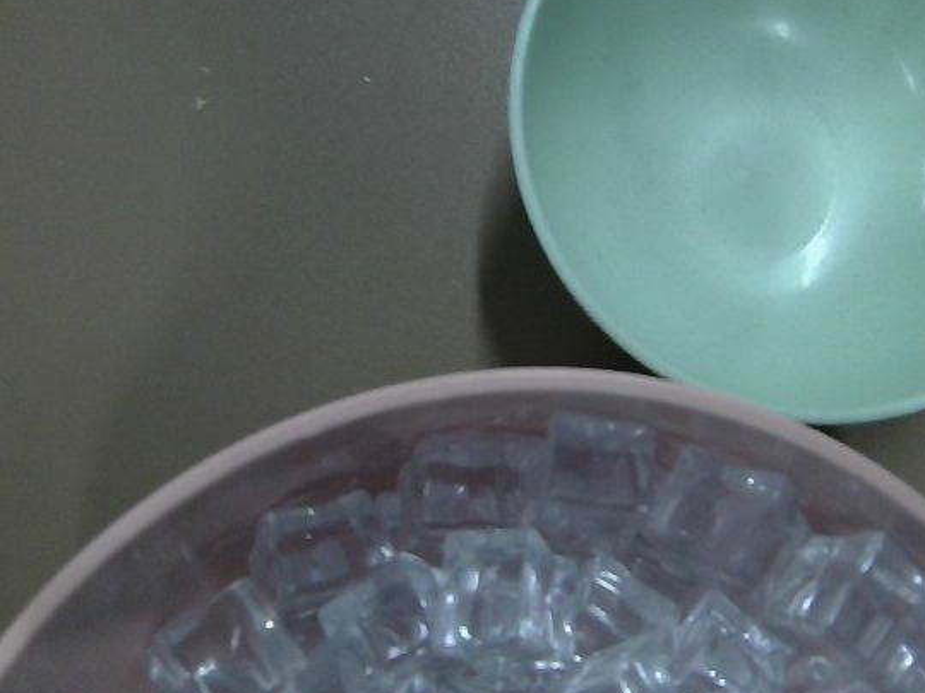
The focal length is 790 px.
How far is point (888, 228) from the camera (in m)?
0.22
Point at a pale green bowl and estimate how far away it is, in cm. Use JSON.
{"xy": [805, 112], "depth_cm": 22.6}
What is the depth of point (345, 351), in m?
0.22
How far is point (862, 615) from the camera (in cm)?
14.6
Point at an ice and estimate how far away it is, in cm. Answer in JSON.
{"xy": [722, 519], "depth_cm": 15.6}
